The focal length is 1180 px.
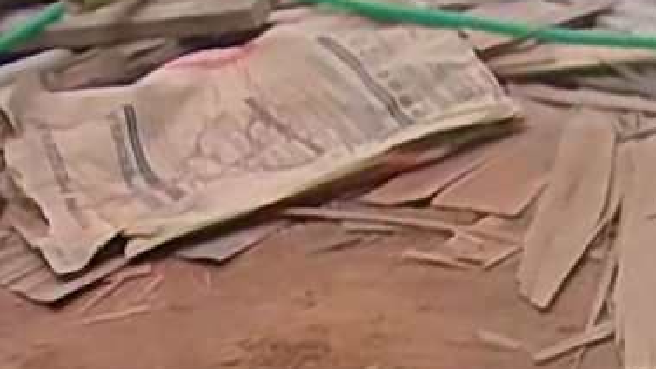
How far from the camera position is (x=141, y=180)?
1478mm

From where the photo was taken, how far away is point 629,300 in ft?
3.58

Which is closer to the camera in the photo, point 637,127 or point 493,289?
point 493,289

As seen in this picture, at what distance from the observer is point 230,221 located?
134.7cm

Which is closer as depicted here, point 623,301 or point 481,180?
point 623,301

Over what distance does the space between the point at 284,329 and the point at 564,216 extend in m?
0.36

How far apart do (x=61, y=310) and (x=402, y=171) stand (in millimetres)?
459

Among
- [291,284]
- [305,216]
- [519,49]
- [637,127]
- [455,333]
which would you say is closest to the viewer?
[455,333]

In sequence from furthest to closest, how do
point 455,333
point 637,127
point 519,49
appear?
point 519,49 > point 637,127 > point 455,333

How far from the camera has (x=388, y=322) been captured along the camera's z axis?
111.3 cm

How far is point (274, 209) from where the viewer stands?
136.4cm

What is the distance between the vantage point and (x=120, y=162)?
4.904 ft

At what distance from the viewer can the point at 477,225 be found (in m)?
1.28

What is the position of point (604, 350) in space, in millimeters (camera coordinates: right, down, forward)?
(235, 142, 1039)

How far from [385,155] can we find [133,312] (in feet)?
1.32

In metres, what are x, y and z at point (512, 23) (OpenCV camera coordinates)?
(0.277, -0.243, 1.812)

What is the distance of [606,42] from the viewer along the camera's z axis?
1762 mm

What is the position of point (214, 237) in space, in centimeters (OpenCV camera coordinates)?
(-12.9, 6.1, 134.3)

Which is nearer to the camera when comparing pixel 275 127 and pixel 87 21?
pixel 275 127

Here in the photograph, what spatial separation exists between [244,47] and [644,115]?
22.60 inches

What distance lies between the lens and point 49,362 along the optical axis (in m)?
1.16

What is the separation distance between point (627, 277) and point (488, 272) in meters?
0.13

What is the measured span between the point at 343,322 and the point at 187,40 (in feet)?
2.58
